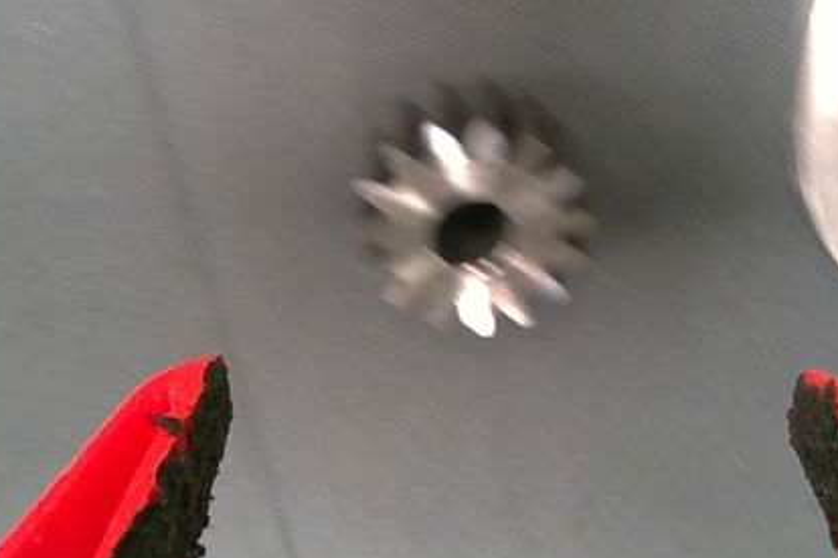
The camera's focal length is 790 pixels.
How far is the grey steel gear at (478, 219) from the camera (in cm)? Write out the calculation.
Physical size ≈ 4.1 cm
Opposite edges: (449, 116), (505, 316)
Apparent size = √((505 − 449)² + (316 − 116)²) = 208 px
Distance = focal length × physical size / apparent size = 790 × 4.1 / 208 = 15.6 cm
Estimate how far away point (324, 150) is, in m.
0.162
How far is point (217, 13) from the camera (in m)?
0.149
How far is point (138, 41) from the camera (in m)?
0.152
